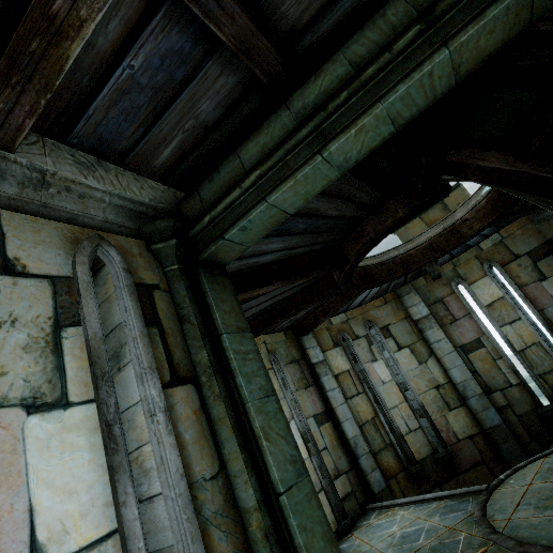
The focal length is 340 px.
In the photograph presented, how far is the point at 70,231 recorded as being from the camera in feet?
7.13

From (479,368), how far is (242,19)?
9.96m

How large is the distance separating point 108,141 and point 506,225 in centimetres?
964

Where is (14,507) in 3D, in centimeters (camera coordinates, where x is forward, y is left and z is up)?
(131, 100, -88)

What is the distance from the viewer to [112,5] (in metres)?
1.72

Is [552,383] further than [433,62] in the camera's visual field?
Yes

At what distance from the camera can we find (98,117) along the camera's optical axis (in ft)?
7.30

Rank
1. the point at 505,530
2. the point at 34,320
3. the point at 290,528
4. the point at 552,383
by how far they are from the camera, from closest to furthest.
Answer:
the point at 34,320, the point at 290,528, the point at 505,530, the point at 552,383

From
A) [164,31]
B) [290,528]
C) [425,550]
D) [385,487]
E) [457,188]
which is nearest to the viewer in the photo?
[164,31]

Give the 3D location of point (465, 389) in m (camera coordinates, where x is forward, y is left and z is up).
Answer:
(9.21, -4.81, -2.86)

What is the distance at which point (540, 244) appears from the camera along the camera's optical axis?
865 centimetres

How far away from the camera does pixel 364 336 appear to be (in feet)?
32.6

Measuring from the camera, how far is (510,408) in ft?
29.2

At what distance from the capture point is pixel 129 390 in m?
2.02

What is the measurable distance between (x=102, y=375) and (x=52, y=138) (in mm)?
1646

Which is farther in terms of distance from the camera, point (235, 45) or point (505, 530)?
point (505, 530)

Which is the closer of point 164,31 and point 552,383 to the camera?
point 164,31

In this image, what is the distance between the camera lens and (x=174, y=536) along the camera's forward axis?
173cm

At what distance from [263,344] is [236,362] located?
5758 millimetres

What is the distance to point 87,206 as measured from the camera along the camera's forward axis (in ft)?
7.67

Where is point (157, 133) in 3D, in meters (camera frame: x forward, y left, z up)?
(2.53, 0.92, 1.11)

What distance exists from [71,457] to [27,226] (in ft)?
4.29

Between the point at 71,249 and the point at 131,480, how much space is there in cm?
137
